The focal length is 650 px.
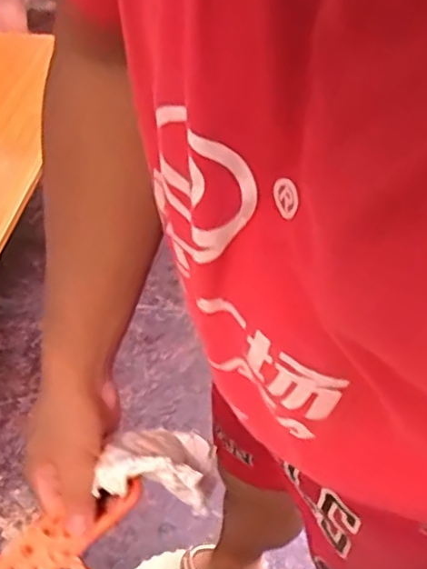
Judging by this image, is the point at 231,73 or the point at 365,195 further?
the point at 231,73

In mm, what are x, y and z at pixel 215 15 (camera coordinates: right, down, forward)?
(0, -93, 251)

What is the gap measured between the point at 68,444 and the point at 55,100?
0.759 feet

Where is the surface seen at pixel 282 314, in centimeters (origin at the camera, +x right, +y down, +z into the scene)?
(3.3, 1.5, 31.4)

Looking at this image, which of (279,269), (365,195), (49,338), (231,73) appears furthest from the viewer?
(49,338)

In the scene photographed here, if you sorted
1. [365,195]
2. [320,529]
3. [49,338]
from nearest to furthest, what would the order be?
[365,195], [49,338], [320,529]

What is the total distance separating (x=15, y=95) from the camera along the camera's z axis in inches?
59.29

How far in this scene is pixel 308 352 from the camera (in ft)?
1.018

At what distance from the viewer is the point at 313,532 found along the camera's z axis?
1.914 ft

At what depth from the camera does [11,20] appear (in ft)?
6.574

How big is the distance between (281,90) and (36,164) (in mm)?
1140

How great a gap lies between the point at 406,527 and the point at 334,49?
37.3 centimetres

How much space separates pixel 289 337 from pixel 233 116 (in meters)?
0.106

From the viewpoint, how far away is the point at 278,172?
0.950 feet

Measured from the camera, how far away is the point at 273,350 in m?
0.332

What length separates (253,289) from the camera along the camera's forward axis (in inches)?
12.76

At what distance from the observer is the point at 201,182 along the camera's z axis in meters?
0.298

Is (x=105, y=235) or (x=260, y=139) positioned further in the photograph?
(x=105, y=235)

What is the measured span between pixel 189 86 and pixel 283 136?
0.042 meters

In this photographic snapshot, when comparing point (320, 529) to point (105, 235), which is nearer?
point (105, 235)

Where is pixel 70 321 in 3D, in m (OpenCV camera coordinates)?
(-0.102, 0.027, 0.459)

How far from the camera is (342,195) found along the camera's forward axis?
0.749ft

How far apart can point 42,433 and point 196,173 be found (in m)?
0.247
